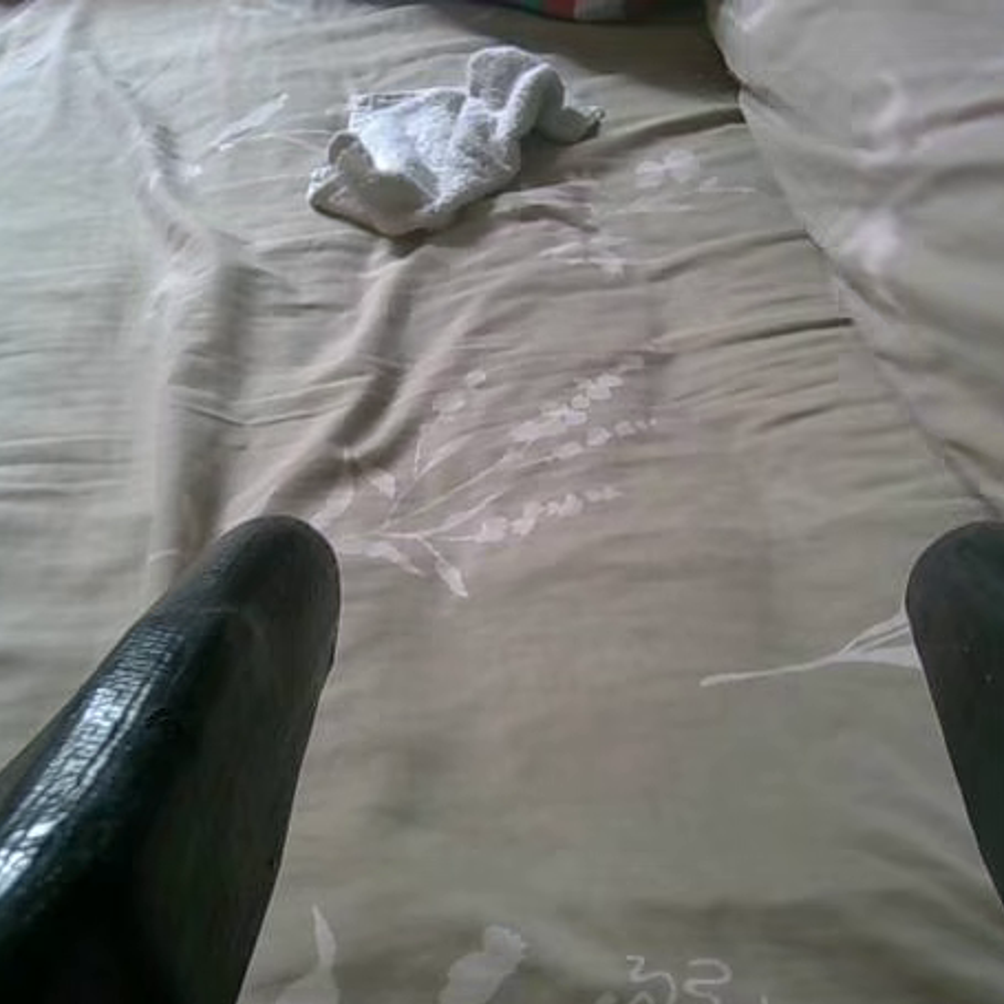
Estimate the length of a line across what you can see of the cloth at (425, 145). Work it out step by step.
True span ≈ 17.8 cm
Opposite edges: (324, 211), (548, 66)
Span in the image = √((548 − 324)² + (211 − 66)²) = 267 px
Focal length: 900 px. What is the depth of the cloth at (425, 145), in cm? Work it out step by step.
Depth = focal length × true span ÷ span in the image = 900 × 17.8 ÷ 267 = 60.0 cm
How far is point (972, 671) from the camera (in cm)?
8.9
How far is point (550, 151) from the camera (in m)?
0.59
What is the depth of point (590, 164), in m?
0.58
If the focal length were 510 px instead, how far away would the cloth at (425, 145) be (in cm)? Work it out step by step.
Depth = focal length × true span ÷ span in the image = 510 × 17.8 ÷ 267 = 34.0 cm
